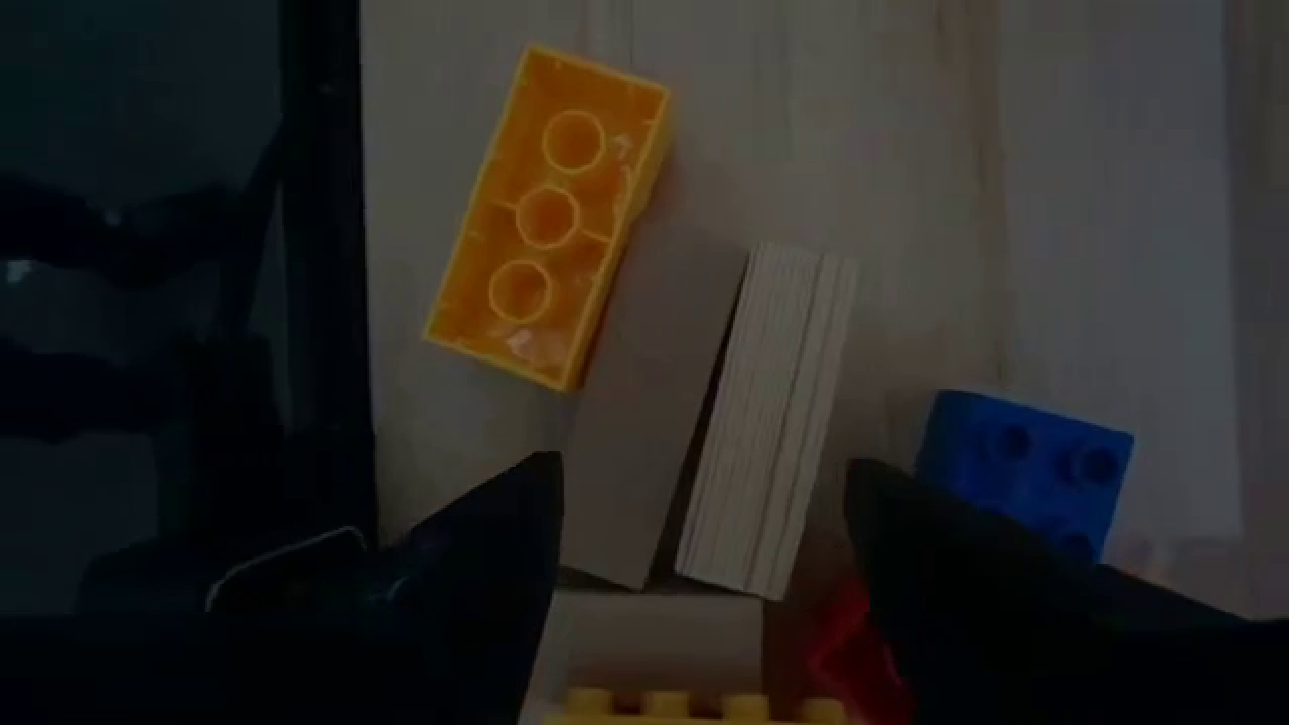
Input: The yellow brick seen at (548, 212) is fixed in place; which horizontal direction should the blue brick seen at (1028, 468) be shifted to reach it?
Output: left
Input: Is the yellow brick seen at (548, 212) narrow enough to fit between the fingers when they open to 2 centimeters? Yes or no?
Output: no
Input: In image coordinates, must the blue brick seen at (1028, 468) move up or down to reach the yellow brick seen at (548, 212)?
Output: up
